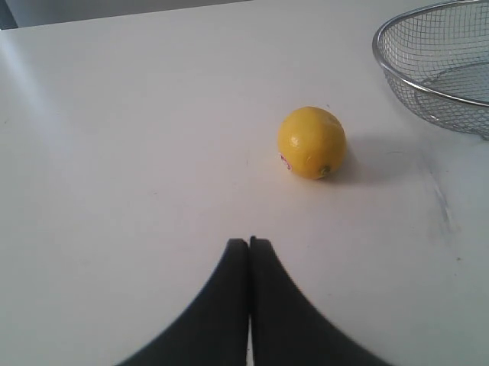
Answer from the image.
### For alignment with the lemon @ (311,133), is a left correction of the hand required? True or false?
false

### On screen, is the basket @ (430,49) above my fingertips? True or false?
True.

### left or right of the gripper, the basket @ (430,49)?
Easy: right.

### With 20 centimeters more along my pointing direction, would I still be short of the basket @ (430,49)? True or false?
true

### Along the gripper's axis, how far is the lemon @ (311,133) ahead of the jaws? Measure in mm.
Approximately 179 millimeters.

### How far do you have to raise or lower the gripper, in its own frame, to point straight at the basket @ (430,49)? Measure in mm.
Move the gripper 44 millimeters up.

